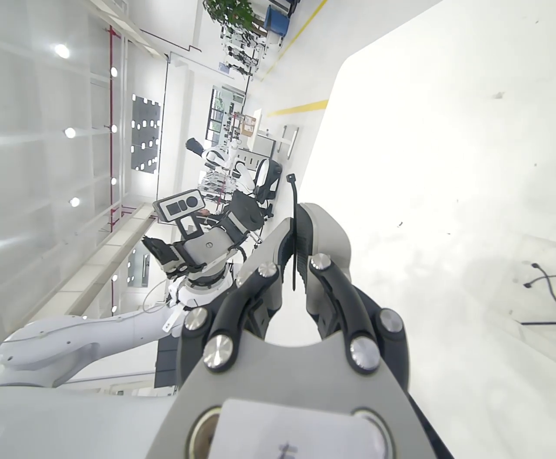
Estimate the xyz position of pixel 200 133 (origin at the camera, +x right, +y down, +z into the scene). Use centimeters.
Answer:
(-339.0, -289.6, 690.4)

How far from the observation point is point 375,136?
1.421 feet

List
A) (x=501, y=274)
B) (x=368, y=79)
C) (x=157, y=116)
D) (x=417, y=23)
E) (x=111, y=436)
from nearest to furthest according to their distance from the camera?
(x=501, y=274)
(x=111, y=436)
(x=417, y=23)
(x=368, y=79)
(x=157, y=116)

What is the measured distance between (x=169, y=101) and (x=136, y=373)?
25.052 ft

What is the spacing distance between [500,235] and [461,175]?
9.0 cm

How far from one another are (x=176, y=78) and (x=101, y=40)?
1.767 metres

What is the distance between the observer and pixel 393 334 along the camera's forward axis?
0.063m

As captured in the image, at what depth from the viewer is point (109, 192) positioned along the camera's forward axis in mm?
6095

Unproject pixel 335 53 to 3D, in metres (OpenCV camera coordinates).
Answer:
(0.471, -1.838, 2.211)

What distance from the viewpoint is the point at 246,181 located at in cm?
323.9

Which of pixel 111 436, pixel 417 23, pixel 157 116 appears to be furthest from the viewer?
pixel 157 116

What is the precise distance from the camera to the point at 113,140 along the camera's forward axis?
601.6cm

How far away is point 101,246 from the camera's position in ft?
18.335

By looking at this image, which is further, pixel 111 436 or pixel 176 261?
pixel 111 436

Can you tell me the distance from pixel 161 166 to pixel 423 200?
8322 millimetres

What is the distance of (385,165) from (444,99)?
0.424 feet

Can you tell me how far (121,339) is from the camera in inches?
17.64

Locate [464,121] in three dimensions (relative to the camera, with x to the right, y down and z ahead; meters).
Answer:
(0.241, -0.133, 0.276)

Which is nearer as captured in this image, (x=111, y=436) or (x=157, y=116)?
(x=111, y=436)

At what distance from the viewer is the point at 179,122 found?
21.834 ft

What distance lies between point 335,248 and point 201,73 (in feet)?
28.057

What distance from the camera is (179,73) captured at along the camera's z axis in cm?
633.9

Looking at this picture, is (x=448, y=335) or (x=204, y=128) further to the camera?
(x=204, y=128)
